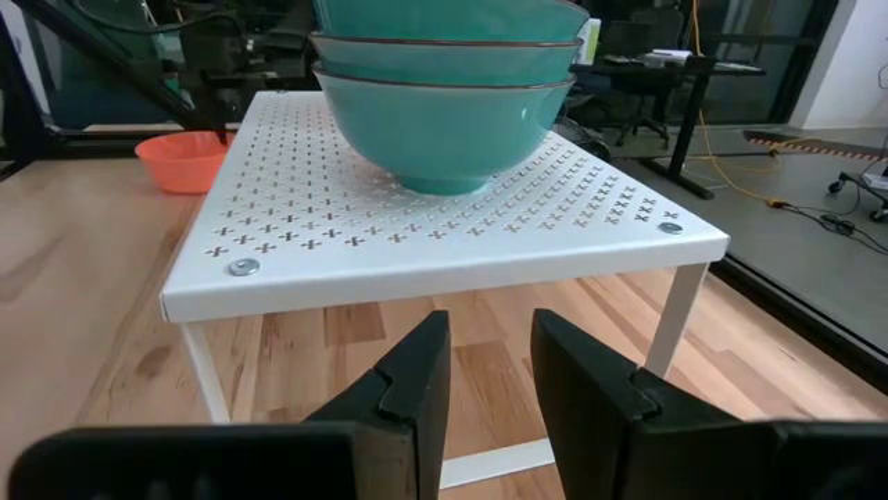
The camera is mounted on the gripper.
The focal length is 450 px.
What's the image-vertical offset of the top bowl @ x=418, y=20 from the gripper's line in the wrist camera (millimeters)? up: 77 millimetres
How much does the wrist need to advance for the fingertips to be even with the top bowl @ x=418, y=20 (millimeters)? approximately 75 millimetres
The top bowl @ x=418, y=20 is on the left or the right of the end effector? left
